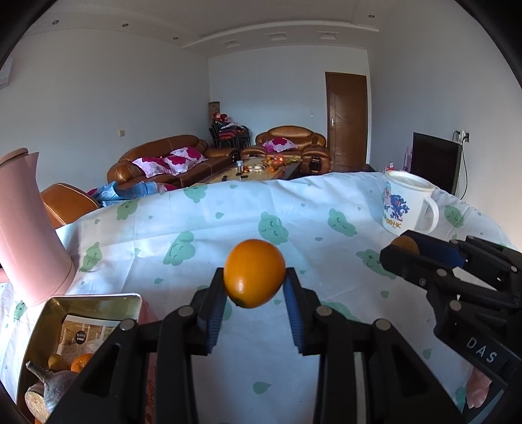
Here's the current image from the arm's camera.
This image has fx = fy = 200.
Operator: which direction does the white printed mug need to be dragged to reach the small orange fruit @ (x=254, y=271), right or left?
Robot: Left
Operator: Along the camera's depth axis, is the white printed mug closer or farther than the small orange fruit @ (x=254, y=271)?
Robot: Farther
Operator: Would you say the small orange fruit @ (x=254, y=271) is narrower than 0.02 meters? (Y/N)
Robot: N
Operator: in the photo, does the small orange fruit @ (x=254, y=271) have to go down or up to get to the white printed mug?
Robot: Up
